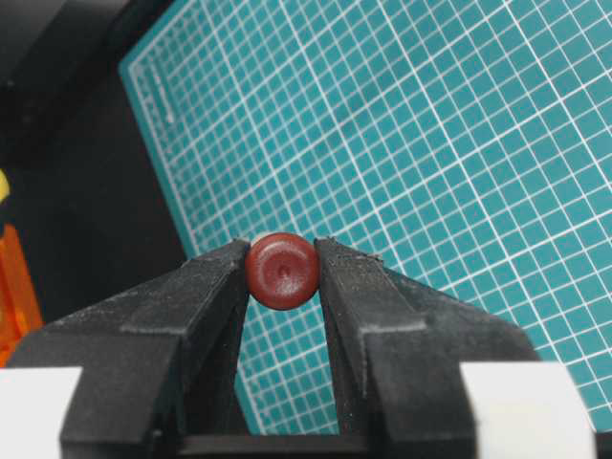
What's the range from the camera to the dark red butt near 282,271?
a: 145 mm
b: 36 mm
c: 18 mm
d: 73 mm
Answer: a
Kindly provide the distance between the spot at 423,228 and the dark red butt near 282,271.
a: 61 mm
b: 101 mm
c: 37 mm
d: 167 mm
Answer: d
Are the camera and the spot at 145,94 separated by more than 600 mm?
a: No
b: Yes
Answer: a
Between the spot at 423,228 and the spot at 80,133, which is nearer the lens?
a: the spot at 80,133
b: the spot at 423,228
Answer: b
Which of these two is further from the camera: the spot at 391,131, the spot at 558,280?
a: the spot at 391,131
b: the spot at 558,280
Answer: a
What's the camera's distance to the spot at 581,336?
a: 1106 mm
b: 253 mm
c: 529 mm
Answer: b
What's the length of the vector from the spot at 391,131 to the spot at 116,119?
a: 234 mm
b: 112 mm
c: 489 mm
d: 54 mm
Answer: a
